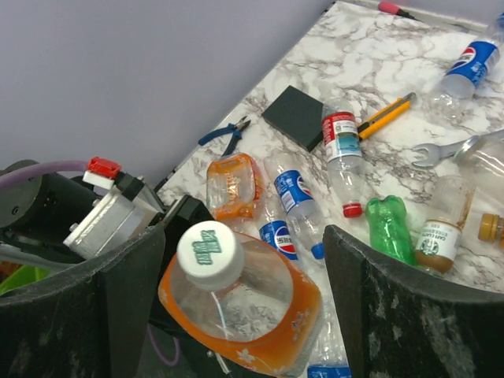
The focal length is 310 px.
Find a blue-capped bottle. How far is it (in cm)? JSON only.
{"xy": [449, 98], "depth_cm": 51.8}
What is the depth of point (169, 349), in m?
0.61
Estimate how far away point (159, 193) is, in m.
0.81
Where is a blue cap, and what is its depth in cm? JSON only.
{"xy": [316, 252], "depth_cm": 52.0}
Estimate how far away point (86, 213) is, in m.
0.26
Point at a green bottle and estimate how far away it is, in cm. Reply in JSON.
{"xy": [386, 216], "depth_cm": 47.1}
